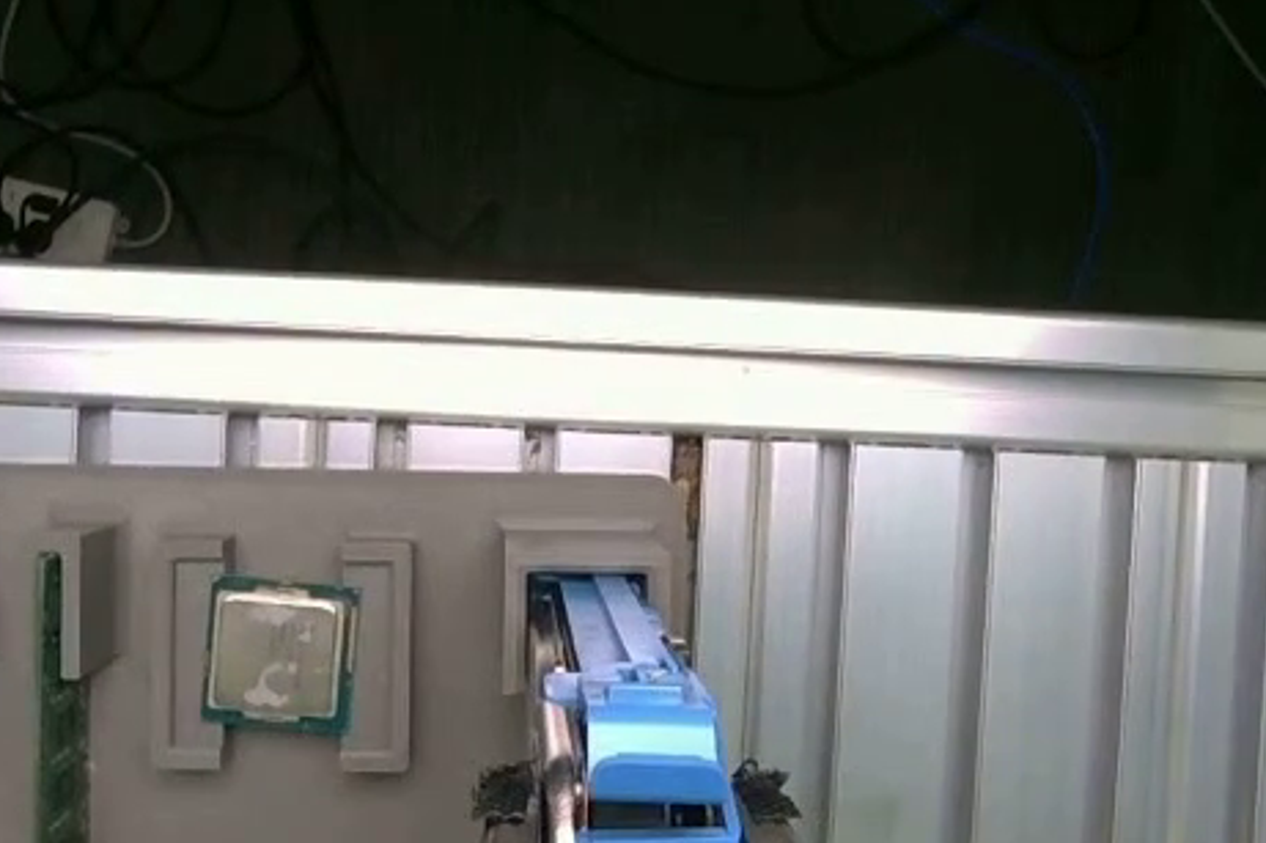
Query: In a horizontally mirrored copy of this shot, the processor chip @ (281,654) sits on which side of the disk @ (652,841), left or right?
Result: right
Query: Gust hitting the processor chip @ (281,654) on its centre-facing side: would it move right or left in the photo?
Result: left
Query: Looking at a transparency of this image from the side where it reads correctly, is the green memory stick @ (61,775) to the right or left?
Result: left
Query: After turning the image 90 degrees counterclockwise, is the green memory stick @ (61,775) below or above the disk @ (652,841)?
Result: below
